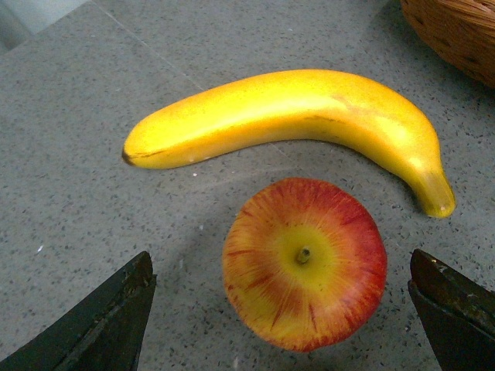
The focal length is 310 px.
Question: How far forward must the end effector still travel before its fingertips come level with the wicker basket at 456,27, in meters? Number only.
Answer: 0.109

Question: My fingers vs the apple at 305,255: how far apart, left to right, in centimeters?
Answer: right by 1.2

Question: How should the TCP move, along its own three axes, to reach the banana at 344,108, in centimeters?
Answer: right by 4.5, then up by 2.4, then forward by 9.1

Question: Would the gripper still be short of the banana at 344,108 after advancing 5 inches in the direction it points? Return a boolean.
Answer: false

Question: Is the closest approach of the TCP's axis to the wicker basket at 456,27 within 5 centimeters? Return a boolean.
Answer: false

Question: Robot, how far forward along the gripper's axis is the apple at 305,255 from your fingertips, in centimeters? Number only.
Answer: 0.6

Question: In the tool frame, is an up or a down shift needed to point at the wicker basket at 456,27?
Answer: up

